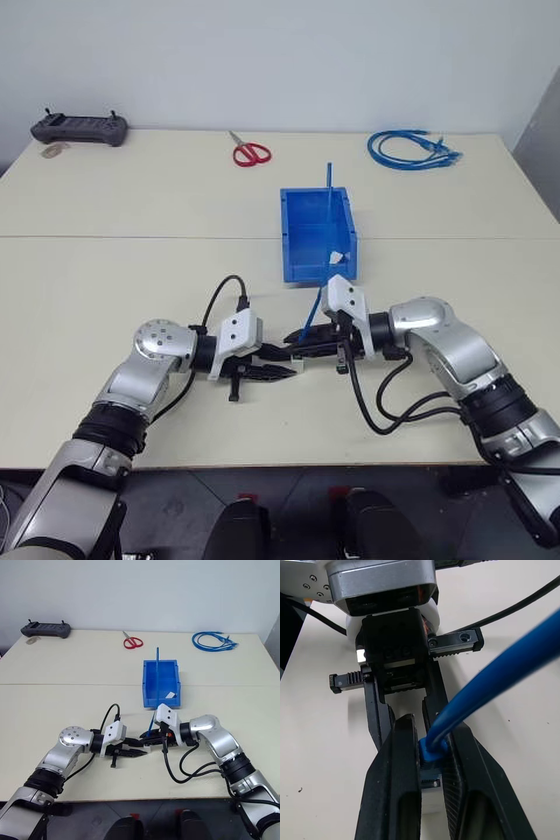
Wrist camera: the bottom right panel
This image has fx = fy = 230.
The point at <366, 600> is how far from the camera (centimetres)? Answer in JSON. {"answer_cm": 9.1}
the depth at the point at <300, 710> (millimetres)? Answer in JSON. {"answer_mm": 209}
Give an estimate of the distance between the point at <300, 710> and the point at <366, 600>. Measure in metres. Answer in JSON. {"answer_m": 0.157}
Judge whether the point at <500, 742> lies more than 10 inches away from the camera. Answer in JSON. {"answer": false}
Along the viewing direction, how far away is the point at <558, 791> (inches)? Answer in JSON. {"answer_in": 5.9}
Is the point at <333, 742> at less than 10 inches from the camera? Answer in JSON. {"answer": true}
